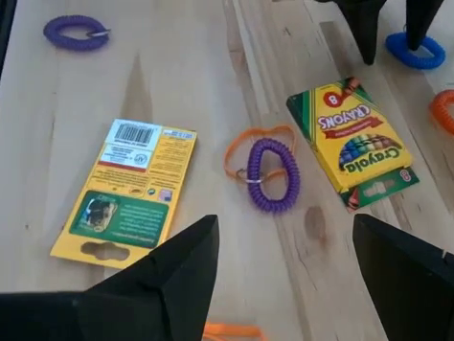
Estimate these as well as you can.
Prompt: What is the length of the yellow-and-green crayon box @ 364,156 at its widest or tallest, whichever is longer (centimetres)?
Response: 11.2cm

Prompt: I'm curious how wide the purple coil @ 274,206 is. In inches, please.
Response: 1.6in

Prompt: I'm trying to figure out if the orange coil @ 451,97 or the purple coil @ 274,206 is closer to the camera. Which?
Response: the purple coil

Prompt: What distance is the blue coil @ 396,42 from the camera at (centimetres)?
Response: 32.0cm

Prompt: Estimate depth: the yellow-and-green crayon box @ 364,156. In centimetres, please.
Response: 25.4cm

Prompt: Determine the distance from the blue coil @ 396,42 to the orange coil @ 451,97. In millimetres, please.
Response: 80mm

